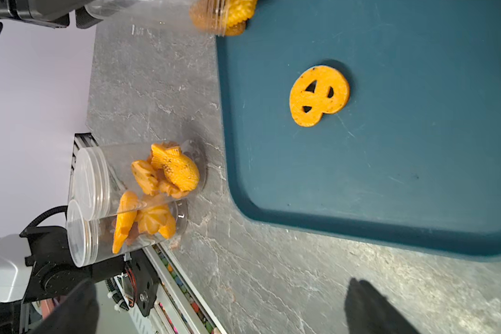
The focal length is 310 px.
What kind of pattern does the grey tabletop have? It has a marbled pattern with pale, thin veins.
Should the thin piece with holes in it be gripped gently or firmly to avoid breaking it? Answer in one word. Gently
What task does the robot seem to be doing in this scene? It seems to be moving snack-like pieces between clear containers and a tray.
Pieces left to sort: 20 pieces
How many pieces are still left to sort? 20 pieces
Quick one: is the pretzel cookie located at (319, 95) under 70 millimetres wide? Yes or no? Yes.
